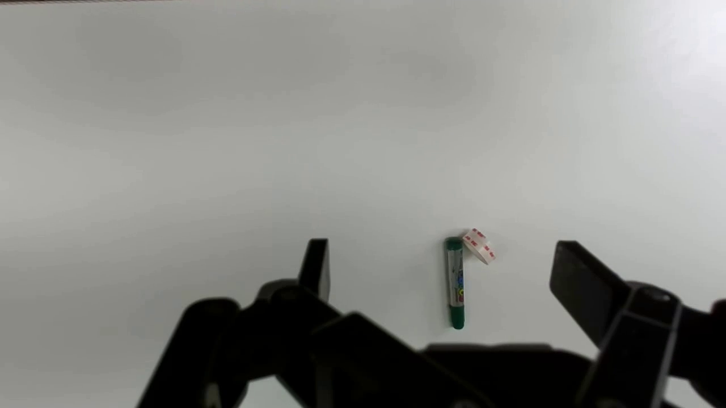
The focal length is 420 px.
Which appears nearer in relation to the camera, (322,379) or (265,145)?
(322,379)

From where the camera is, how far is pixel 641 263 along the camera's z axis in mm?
578

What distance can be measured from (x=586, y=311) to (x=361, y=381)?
0.091 metres

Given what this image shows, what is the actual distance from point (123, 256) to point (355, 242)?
251 mm

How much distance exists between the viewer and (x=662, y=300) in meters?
0.113

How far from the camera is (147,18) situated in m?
0.408

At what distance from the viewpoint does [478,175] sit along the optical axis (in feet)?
1.661

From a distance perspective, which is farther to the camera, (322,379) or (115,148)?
(115,148)

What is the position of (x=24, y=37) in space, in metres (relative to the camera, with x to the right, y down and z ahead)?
(-0.320, -0.159, 0.391)

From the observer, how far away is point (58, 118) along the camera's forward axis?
40.9cm

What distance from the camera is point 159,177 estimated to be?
0.437 meters

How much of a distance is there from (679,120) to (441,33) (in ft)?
1.134

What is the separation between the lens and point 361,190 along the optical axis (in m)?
0.482

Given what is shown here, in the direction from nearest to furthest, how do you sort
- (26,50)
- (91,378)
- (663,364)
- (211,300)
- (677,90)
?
(663,364) < (211,300) < (26,50) < (91,378) < (677,90)

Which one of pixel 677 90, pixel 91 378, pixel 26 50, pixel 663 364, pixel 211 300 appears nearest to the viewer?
pixel 663 364

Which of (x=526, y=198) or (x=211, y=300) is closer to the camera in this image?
(x=211, y=300)

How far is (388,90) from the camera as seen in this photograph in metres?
0.466

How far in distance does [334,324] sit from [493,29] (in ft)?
1.543

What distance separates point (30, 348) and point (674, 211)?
80.3 centimetres

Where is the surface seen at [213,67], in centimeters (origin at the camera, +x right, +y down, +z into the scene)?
(-15.6, -14.3, 42.8)

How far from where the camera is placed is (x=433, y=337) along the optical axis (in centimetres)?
53.7

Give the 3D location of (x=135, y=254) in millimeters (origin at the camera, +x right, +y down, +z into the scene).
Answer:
(-246, 52, 446)

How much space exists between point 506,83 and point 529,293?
273 millimetres
